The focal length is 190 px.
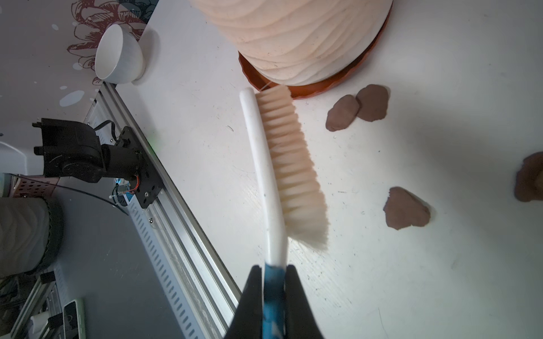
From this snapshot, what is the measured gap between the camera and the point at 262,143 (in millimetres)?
90

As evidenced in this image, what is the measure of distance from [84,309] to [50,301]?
0.666 ft

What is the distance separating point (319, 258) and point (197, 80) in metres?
0.369

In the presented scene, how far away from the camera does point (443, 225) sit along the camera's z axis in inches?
7.68

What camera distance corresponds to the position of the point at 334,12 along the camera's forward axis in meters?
0.156

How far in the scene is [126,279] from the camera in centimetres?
41.0

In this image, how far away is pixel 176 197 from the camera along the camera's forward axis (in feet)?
1.231

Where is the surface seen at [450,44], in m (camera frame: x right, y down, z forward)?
(0.195, -0.125, 0.207)

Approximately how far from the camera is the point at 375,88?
0.770 feet

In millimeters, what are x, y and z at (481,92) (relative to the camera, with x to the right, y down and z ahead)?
(212, -71, 193)

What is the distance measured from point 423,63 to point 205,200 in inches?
14.09

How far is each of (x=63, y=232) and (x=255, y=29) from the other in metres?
0.781

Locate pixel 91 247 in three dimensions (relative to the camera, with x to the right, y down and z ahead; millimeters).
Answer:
(-462, 191, 485)

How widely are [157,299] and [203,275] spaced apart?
0.413 feet

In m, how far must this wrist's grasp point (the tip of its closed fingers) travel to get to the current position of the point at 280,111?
0.078

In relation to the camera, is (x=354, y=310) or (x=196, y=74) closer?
(x=354, y=310)

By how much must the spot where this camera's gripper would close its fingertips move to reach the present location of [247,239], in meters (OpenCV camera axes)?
(-0.039, 0.054, 0.199)

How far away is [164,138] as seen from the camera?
16.04 inches

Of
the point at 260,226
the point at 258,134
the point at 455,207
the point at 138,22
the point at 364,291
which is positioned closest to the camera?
the point at 258,134

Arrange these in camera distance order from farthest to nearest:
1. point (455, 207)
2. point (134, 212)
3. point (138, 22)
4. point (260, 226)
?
1. point (138, 22)
2. point (134, 212)
3. point (260, 226)
4. point (455, 207)

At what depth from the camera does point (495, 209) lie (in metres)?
0.180

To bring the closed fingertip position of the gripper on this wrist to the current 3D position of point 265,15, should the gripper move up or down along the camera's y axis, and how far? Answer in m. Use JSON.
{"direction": "up", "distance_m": 0.159}

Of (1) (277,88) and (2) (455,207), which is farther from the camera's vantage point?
(2) (455,207)

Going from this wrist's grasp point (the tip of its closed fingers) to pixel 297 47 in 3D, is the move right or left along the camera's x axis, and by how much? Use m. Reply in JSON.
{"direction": "right", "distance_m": 0.023}

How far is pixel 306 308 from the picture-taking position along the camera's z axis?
67 millimetres

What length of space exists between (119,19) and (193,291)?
0.643 meters

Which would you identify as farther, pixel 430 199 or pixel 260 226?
pixel 260 226
